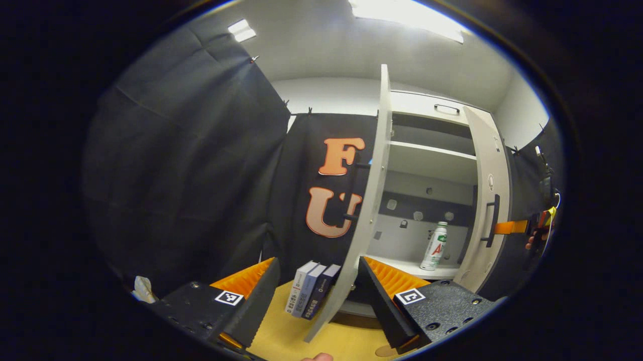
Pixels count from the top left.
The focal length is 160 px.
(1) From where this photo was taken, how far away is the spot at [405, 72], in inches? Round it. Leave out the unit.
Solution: 46
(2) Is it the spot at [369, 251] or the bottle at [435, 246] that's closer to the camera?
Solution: bottle at [435, 246]
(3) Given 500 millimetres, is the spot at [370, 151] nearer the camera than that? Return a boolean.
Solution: false
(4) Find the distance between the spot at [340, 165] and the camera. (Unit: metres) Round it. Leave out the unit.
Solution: 0.97
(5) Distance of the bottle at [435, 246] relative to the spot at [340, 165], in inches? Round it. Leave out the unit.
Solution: 29
